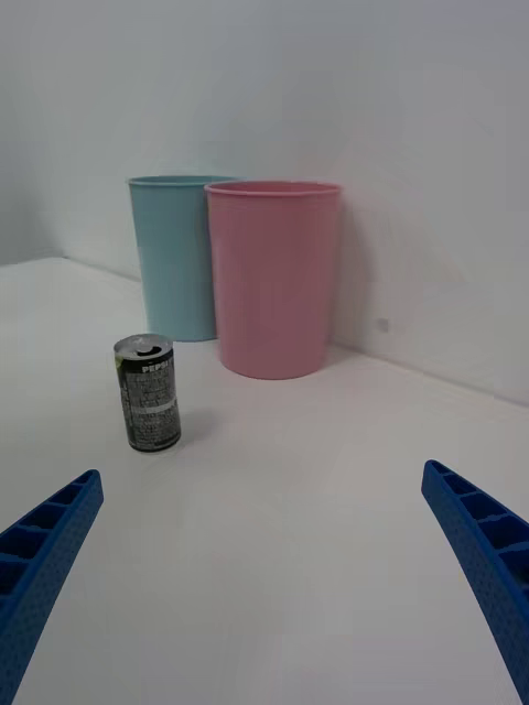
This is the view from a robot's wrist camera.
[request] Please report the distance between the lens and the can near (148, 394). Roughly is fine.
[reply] The depth is 38 cm.
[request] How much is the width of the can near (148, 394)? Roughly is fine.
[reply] About 5 cm across.
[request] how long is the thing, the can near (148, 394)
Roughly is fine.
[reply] 11 cm or so.
